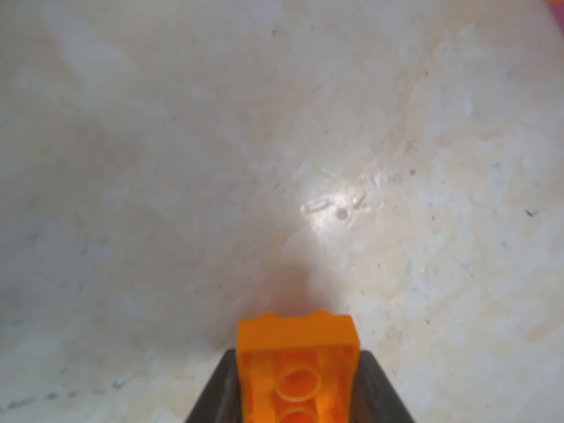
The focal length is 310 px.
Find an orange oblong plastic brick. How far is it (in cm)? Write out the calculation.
Position in the image: (295, 355)
Edges: (239, 377), (354, 377)
Size in the image = 354 − 239 = 115 px
True size ≈ 3.0 cm
Distance = focal length × true size ÷ size in the image = 310 × 3.0 ÷ 115 = 8.1 cm
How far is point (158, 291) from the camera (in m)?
0.086
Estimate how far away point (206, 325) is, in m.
0.093
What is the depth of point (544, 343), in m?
0.133
